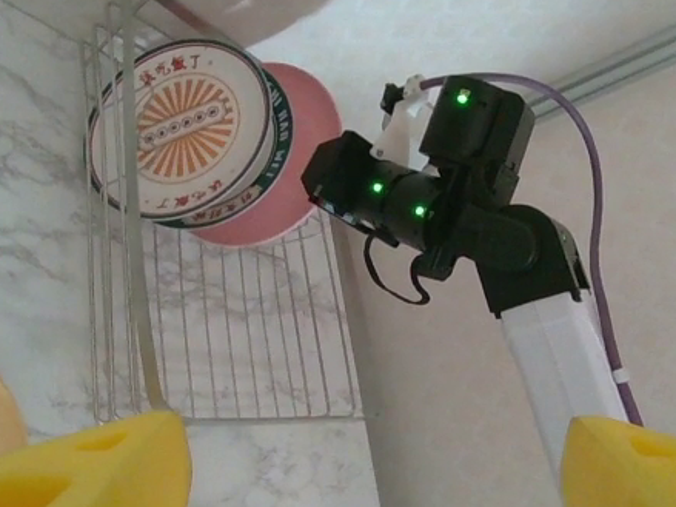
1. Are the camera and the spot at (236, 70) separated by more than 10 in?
yep
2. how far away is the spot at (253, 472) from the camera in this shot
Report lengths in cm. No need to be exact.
62 cm
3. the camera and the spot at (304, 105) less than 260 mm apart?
nope
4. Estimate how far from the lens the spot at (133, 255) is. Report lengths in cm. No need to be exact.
45 cm
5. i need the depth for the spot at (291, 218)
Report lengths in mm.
563 mm
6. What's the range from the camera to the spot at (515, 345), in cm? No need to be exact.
39 cm
